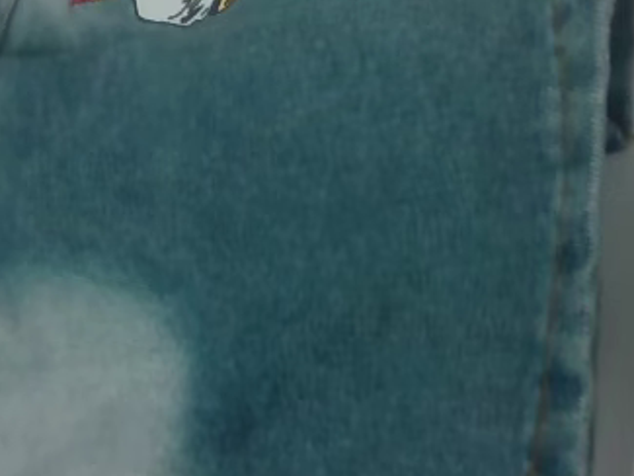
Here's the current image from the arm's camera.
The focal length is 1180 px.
Input: How far is the spot at <301, 162> away from the hem seen at <566, 322> (m)? Leave out the unit.
Output: 0.085
Input: Depth order question: does the spot at <514, 410> come after the spot at <131, 246> going away from the camera?
Output: No
Input: The hem seen at <566, 322> — depth (m)? Leave out the unit.
Output: 0.229
